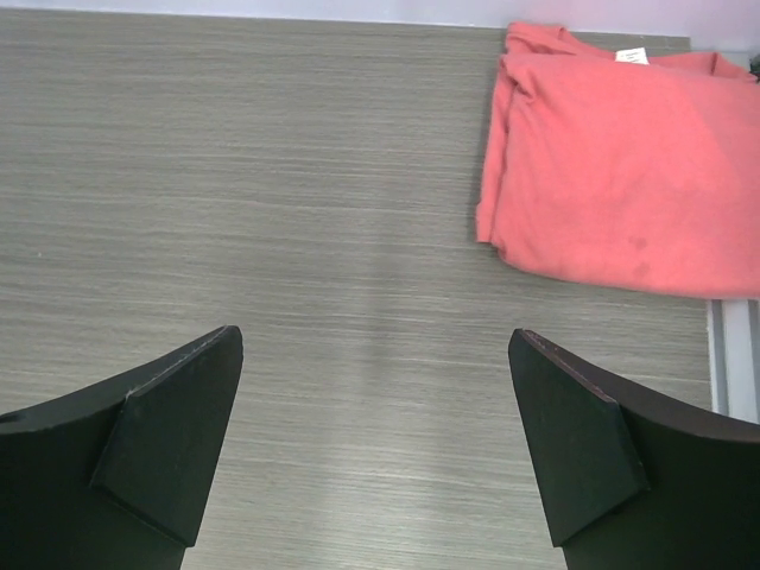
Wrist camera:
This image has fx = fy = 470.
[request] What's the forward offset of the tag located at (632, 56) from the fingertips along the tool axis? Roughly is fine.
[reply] 35 centimetres
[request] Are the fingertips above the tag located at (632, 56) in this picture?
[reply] no
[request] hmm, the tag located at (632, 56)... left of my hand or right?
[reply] right
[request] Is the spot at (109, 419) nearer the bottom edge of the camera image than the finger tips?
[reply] yes
